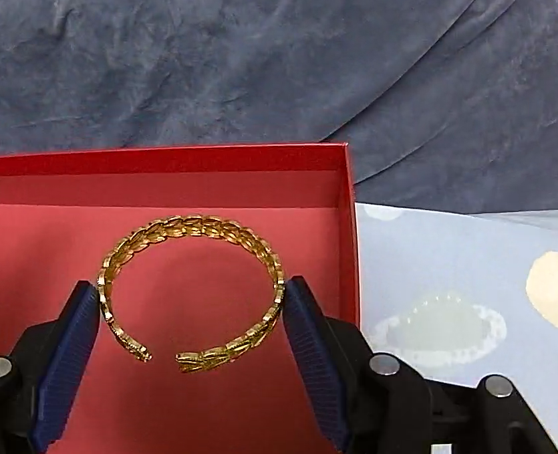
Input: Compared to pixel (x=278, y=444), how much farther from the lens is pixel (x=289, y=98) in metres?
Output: 0.435 metres
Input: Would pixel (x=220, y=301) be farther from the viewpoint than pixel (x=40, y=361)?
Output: yes
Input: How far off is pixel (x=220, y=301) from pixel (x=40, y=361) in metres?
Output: 0.129 metres
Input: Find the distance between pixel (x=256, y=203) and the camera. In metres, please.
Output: 0.224 metres
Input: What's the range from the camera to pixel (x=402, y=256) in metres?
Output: 0.211 metres
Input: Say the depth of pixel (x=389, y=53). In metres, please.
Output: 0.539 metres
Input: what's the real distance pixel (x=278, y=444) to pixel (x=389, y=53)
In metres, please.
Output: 0.529 metres
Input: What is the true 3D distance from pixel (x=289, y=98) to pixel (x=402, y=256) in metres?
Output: 0.442 metres
